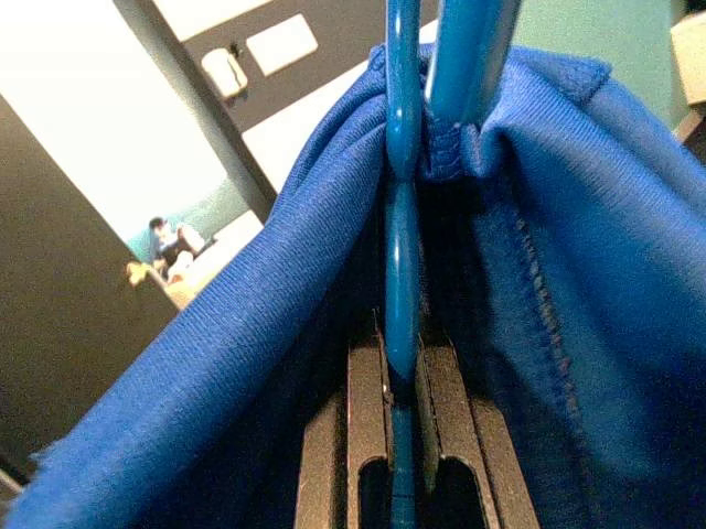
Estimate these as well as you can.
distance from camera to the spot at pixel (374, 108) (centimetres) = 8.4
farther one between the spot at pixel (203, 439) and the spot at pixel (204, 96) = spot at pixel (204, 96)
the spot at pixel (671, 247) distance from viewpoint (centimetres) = 6.9
